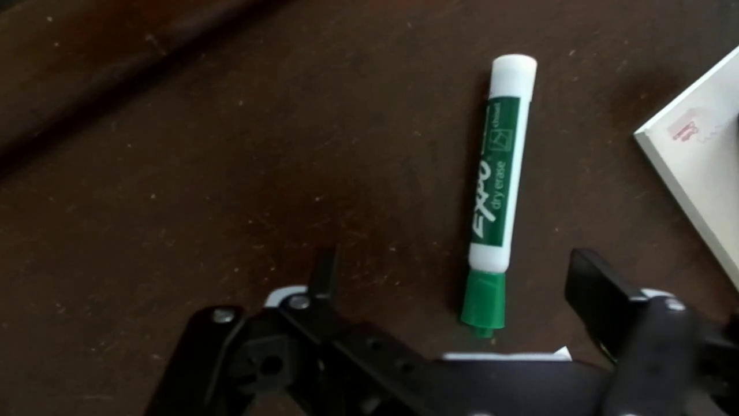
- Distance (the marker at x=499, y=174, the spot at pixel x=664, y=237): 10 centimetres
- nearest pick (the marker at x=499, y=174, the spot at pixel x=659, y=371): the spot at pixel x=659, y=371
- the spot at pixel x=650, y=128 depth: 20 centimetres
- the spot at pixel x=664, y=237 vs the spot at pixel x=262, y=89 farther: the spot at pixel x=664, y=237
